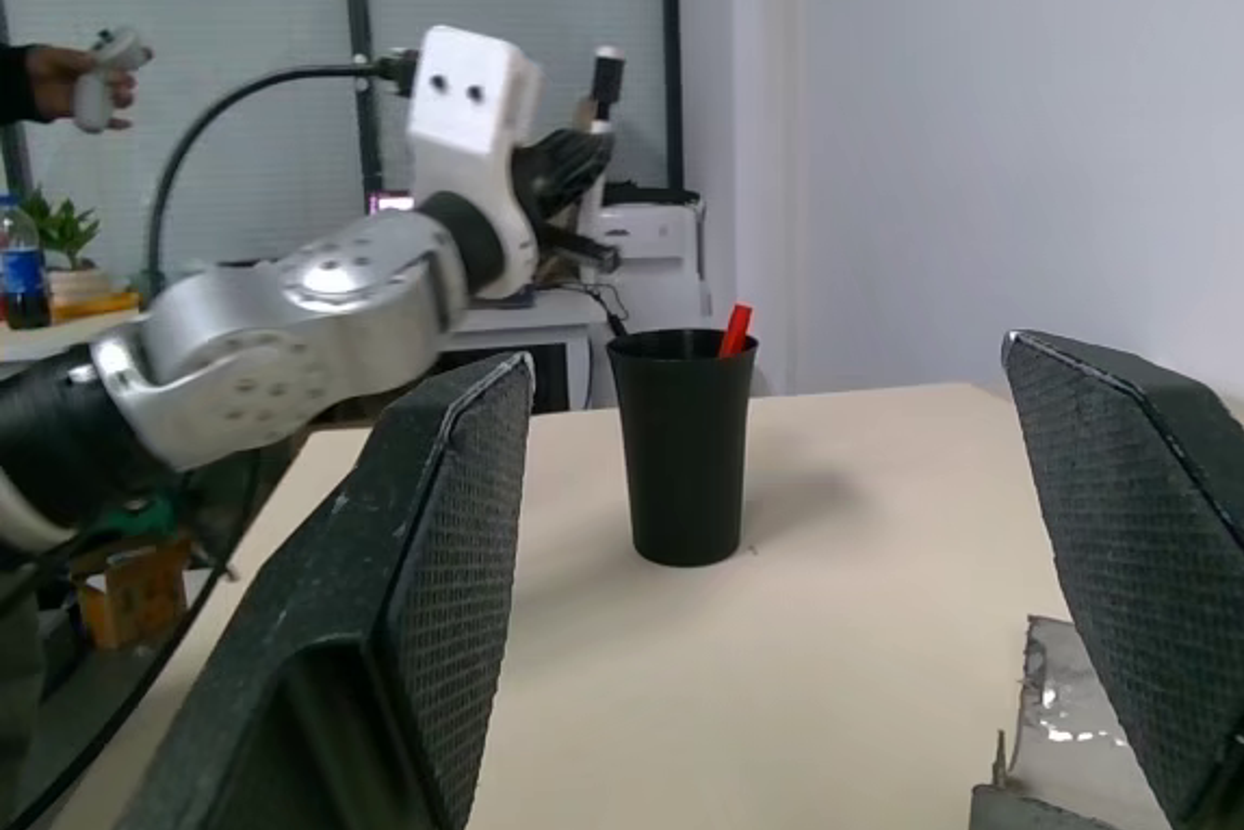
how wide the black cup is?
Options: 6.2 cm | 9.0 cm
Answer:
6.2 cm
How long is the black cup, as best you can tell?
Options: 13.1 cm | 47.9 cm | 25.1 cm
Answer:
13.1 cm
